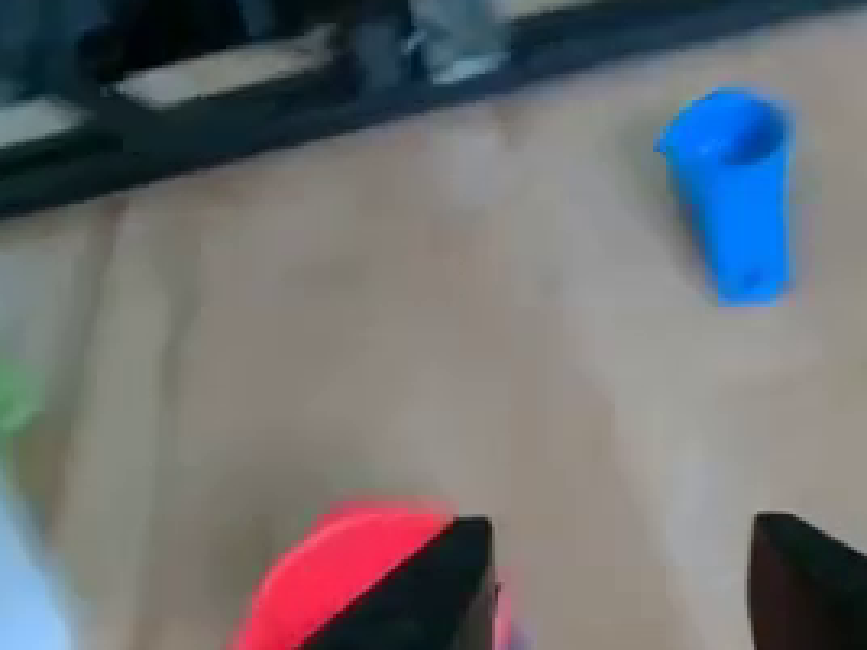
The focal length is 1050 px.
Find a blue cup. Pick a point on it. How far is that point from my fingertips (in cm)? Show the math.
Where the fingertips would meet: at (616, 558), depth ≈ 10.9 cm
Blue cup: at (723, 143), depth ≈ 54.3 cm
Ahead = object depth - fingertip depth = 54.3 - 10.9 = 43.4 cm
Right of the fingertips ≈ 9.7 cm
Down from the fingertips ≈ -14.1 cm
Straight-line distance = sqrt(ahead^2 + right^2 + down^2) = sqrt(43.4^2 + 9.7^2 + (-14.1)^2) = 46.7 cm
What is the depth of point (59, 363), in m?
0.535
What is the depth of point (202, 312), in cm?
54.8
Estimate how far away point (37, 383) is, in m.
0.523
